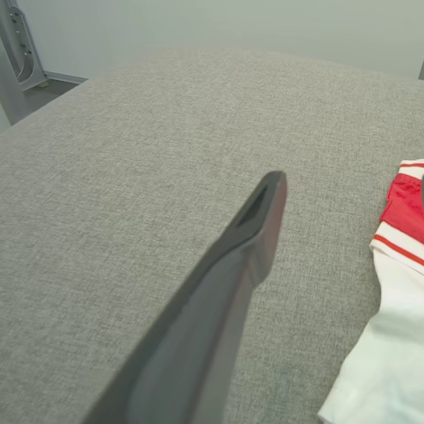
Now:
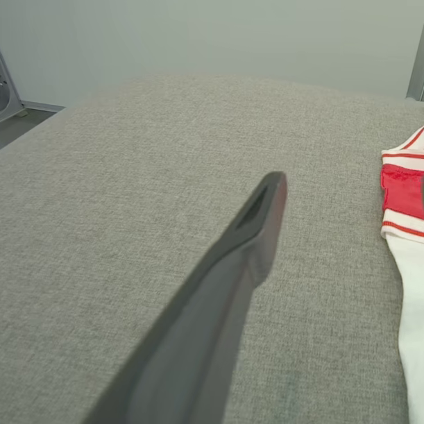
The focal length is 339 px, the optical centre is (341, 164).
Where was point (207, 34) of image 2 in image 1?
[229, 13]
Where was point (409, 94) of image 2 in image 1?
[419, 81]
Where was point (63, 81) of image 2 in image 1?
[86, 54]
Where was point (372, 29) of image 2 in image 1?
[388, 15]
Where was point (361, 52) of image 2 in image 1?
[376, 37]
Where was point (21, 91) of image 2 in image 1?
[44, 61]
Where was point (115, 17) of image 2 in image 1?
out of view
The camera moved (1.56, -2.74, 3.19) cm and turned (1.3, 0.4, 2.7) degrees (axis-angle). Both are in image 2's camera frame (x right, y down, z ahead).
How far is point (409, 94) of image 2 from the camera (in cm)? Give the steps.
Match in image 1: (419, 81)
Lens distortion: small
Corrected for the turn = (419, 81) rotated by (-1.3, -0.4, -2.7) degrees = (412, 86)
Shift in y = 86 - 94 = -8 px, too small to triangulate
Estimated depth: about 74.9 cm
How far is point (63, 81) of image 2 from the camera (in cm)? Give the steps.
Match in image 1: (86, 54)
Lens distortion: too large to triangulate
Estimated depth: about 80.1 cm
